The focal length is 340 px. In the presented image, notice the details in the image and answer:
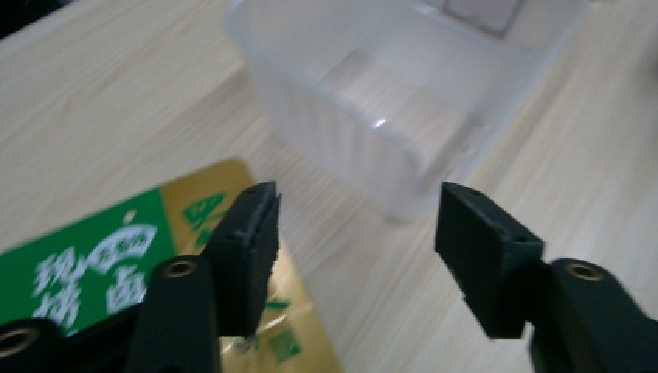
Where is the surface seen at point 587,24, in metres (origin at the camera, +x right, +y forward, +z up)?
(0.231, 0.298, 0.145)

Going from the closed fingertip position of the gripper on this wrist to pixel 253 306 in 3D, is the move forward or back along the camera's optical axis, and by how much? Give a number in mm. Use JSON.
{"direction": "back", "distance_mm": 39}

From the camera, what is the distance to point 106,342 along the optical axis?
0.063m

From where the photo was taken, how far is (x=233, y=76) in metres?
0.270

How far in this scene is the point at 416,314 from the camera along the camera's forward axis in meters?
0.189

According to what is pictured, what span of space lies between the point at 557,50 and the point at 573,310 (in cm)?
27.2

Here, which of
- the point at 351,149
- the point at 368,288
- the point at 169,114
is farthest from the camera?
the point at 169,114

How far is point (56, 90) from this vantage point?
0.265m

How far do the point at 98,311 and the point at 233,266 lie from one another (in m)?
0.165

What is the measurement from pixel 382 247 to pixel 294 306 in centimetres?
6.3

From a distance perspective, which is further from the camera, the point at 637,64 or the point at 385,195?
the point at 637,64

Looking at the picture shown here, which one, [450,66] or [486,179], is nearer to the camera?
[486,179]

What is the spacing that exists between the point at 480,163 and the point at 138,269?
0.229 metres

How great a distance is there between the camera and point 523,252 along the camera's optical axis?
0.230ft

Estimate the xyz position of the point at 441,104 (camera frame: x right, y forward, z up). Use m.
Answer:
(0.085, 0.255, 0.062)

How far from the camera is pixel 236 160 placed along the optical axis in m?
0.234

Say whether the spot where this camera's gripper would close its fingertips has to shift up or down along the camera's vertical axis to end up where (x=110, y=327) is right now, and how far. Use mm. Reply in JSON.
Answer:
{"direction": "down", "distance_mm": 19}

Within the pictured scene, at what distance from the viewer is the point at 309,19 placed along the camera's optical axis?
8.78 inches

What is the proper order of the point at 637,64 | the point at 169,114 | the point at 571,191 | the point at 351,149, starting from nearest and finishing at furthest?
the point at 351,149 → the point at 571,191 → the point at 169,114 → the point at 637,64

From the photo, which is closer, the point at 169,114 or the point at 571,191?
the point at 571,191

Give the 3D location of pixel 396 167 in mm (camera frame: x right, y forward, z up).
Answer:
(31, 153, 9)

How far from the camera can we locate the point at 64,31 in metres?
0.296

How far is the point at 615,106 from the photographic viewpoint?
0.838 ft

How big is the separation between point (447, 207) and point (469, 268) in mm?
19

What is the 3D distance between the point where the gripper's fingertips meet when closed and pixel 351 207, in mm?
105

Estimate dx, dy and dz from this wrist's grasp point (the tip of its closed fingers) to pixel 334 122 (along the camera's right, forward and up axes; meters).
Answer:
(-0.007, 0.046, 0.038)

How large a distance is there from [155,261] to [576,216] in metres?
0.263
